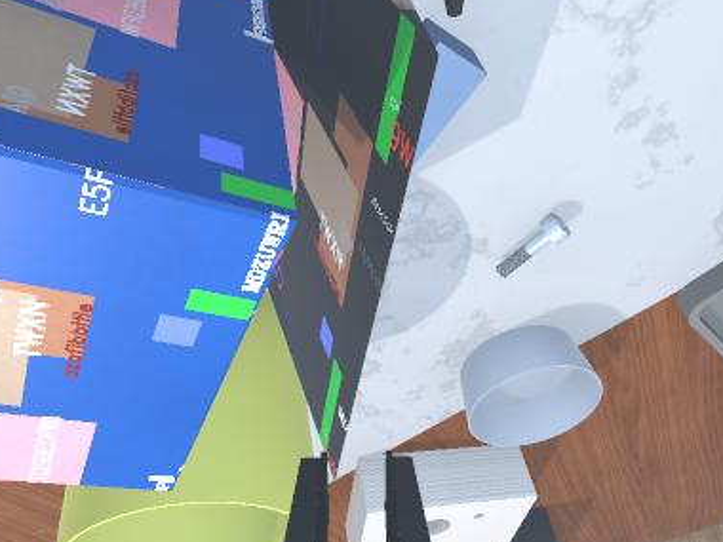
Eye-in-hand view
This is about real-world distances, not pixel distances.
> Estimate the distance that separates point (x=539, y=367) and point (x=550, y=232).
~8.4 cm.
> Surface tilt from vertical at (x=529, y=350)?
~7 degrees.
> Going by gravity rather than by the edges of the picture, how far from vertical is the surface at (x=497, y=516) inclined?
~90 degrees.
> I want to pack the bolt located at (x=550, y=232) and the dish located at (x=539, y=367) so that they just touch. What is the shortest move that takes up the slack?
~5.5 cm.
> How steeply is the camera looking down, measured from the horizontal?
~46 degrees.
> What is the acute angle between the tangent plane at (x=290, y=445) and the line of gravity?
~0 degrees.
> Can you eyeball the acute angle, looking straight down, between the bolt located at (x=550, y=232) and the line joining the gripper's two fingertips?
~48 degrees.
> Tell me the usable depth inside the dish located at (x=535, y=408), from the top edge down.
~2.9 cm.
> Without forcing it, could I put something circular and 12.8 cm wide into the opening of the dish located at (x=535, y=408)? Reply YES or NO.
NO.
